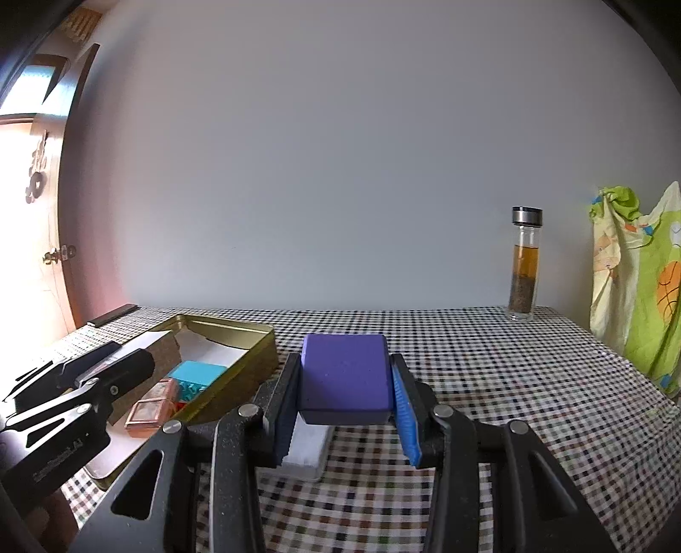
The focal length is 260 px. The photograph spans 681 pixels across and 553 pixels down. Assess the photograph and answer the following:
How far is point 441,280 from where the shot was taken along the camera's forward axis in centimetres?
49.2

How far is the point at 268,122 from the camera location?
0.443 meters

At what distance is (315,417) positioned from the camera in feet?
0.323

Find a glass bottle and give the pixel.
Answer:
(525,268)

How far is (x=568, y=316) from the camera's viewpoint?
1.521 feet

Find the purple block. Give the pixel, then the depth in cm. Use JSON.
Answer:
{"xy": [345, 374], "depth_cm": 10.3}

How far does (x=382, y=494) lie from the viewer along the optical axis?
14.6 cm

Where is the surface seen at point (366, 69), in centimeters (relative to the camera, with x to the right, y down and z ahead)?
(4.6, -45.3, 38.7)

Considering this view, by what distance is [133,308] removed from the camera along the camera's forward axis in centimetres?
54.6

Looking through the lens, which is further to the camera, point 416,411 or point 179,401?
point 179,401

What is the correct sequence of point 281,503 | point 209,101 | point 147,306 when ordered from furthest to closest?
1. point 147,306
2. point 209,101
3. point 281,503

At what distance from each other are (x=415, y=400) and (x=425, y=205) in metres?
0.445

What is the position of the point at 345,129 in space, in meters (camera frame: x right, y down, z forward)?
(0.003, -0.313, 0.433)

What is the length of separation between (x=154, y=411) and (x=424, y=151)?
0.552 metres

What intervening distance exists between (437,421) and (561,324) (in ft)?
1.645

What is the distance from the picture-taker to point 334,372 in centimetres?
10.4

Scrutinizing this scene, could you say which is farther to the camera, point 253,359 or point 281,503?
point 253,359

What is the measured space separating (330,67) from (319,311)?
52.2 cm

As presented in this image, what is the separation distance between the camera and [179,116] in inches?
17.77

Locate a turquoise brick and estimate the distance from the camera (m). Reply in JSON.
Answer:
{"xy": [197, 374], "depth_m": 0.235}
